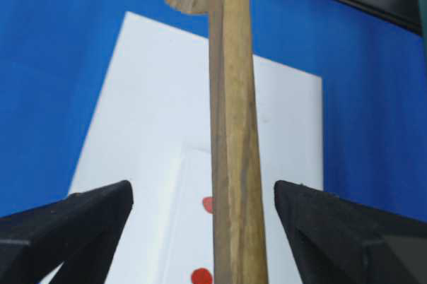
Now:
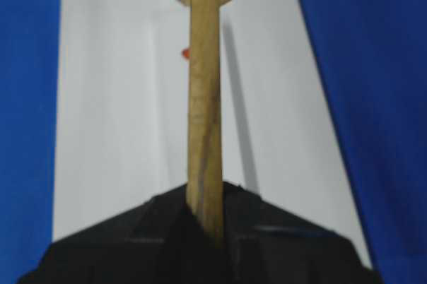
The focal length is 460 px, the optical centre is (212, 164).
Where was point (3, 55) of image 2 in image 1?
[23, 132]
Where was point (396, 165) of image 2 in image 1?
out of view
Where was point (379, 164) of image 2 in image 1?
out of view
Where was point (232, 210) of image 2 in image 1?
on the gripper
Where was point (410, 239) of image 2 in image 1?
out of view
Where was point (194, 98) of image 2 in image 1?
moved
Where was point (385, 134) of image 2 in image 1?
out of view
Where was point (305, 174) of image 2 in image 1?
out of view
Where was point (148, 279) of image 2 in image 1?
on the gripper
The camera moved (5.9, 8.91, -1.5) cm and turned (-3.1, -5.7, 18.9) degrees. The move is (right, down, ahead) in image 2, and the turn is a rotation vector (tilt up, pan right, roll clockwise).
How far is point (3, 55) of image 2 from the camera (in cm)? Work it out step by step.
In image 1: (23, 132)
Lens distortion: small
Without the rotation = (23, 132) rotated by (3.1, 5.7, -18.9) degrees = (69, 163)
Shift in y = 163 - 55 = 108 px
Pixels from centre = 163 - 164 = -1 px
Depth = (focal length * move down - pixels from centre * move ahead) / shift = (460 * 8.91 - (-1) * (-1.5)) / 108 = (4098.6 - 1.5) / 108 = 4097.1 / 108 = 37.9 cm
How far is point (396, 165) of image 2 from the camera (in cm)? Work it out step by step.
In image 1: out of view, so can't triangulate
Estimated depth ≈ 35.8 cm
